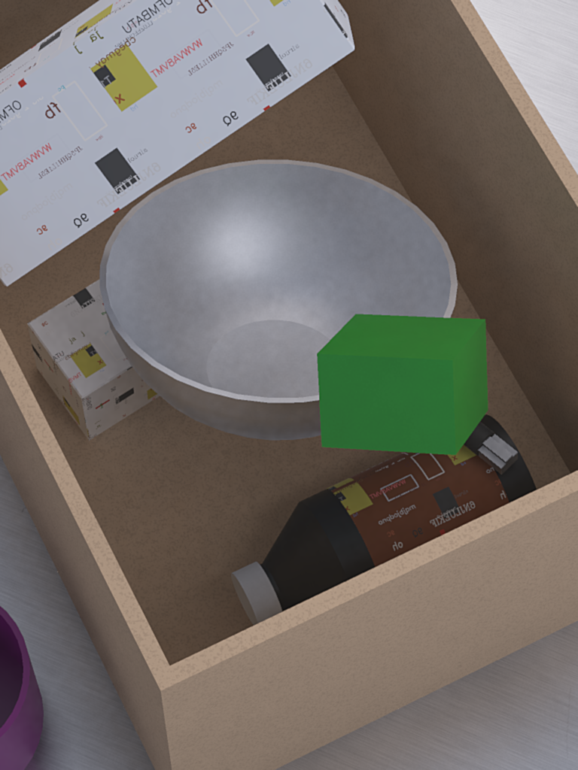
Camera distance of the block seen at (x=403, y=383)? 3.4 feet
Camera distance of pixel (x=372, y=323)? 3.5 feet
Camera distance of the bowl seen at (x=263, y=286)? 4.0 feet
Camera distance of pixel (x=430, y=628)? 3.6 feet
Camera distance of pixel (x=533, y=298)? 3.9 feet
Camera distance of pixel (x=123, y=431)? 4.1 feet
Let me know the depth of pixel (x=71, y=288). 4.2 feet
Need depth of pixel (x=39, y=549) from the camera. 4.0 feet
